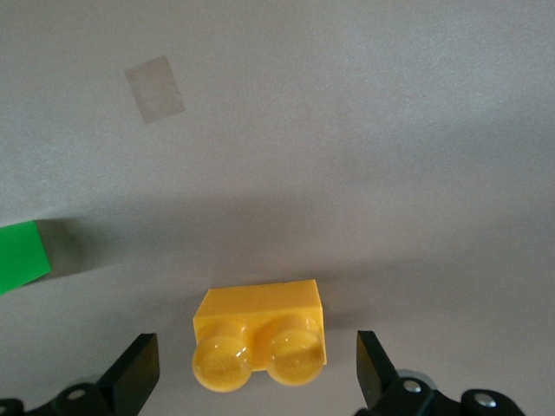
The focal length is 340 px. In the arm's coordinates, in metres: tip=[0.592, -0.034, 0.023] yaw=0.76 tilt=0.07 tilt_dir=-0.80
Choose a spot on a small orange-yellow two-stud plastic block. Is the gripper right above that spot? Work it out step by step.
Small orange-yellow two-stud plastic block: at (258, 327)
Going straight down, the gripper lands at: (259, 338)
Error right in the image: about 0.001 m
Error up in the image: about 0.006 m
Image right, in the arm's axes = (cos(yaw), sin(yaw)) = (cos(0.76), sin(0.76)) = (0.725, 0.689)
Image up, in the arm's axes = (-sin(yaw), cos(yaw)) = (-0.689, 0.725)
Move = error right * image right + error up * image up = 0.001 * (0.725, 0.689) + 0.006 * (-0.689, 0.725) = (-0.003, 0.005) m
Goal = tip + move = (0.592, -0.034) + (-0.003, 0.005) = (0.589, -0.029) m
Distance to move = sqrt((-0.003)^2 + 0.005^2) = 0.006 m
Lined up (within 0.02 m)? 0.006 < 0.02, so yes
